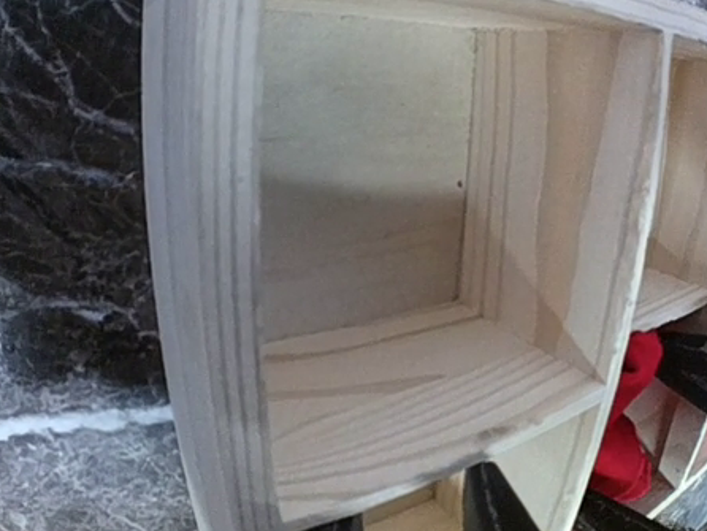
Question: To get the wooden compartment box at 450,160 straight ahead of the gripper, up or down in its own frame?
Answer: up

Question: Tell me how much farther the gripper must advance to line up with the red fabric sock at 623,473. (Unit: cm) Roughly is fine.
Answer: 3 cm

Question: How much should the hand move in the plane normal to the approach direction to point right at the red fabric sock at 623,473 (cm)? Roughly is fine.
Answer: right 6 cm / down 5 cm

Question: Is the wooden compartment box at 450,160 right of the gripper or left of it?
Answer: right

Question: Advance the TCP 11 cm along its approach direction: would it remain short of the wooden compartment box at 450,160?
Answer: nope

